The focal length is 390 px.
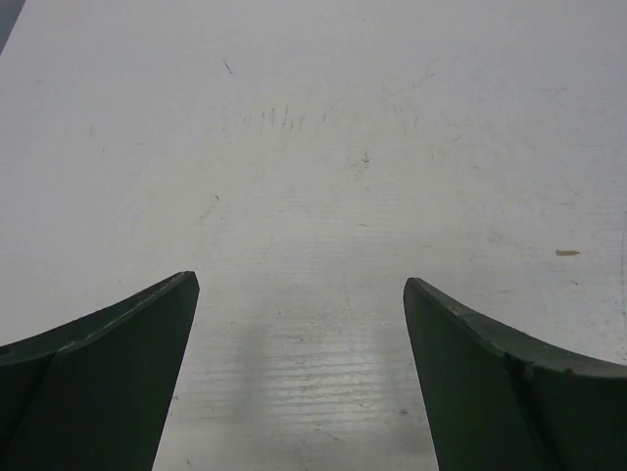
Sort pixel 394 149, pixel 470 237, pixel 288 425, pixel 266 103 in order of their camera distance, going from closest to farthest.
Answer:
pixel 288 425, pixel 470 237, pixel 394 149, pixel 266 103

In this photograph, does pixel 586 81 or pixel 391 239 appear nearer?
pixel 391 239

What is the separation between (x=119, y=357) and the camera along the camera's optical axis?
0.092 m

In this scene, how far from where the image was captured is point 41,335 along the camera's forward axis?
8.7cm

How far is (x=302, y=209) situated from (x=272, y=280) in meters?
0.047

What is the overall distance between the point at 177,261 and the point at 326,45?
196 mm

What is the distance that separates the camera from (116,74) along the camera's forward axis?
0.294 meters

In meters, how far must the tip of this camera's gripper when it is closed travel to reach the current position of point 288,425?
0.075

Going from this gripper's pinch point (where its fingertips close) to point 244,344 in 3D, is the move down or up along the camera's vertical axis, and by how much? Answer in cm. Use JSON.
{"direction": "down", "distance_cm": 3.6}

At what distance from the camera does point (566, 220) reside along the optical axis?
0.704 ft

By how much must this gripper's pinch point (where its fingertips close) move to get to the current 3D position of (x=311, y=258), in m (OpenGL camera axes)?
(0.005, 0.007, -0.066)

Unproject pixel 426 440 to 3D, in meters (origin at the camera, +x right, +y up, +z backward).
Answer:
(0.052, -0.090, -0.172)

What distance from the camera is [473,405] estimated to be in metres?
0.085

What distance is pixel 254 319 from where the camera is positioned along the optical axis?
20.2 cm

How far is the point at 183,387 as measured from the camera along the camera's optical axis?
189 millimetres

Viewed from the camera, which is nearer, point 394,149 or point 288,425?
point 288,425

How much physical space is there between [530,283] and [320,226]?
4.56 inches

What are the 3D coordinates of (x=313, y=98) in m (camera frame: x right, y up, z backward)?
(0.002, 0.098, -0.268)

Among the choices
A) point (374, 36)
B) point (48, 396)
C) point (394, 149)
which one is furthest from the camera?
point (374, 36)

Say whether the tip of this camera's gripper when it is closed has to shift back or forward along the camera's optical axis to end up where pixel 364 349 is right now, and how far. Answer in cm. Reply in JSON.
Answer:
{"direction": "forward", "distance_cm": 4.2}

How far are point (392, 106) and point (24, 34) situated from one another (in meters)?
0.315

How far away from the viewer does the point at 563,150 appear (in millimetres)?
235

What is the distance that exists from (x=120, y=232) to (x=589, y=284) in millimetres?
262

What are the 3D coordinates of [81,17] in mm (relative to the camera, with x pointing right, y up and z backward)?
(-199, 192, -329)

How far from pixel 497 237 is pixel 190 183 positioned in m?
0.185

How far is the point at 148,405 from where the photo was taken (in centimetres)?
10.9

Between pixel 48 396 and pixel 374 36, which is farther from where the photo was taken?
pixel 374 36
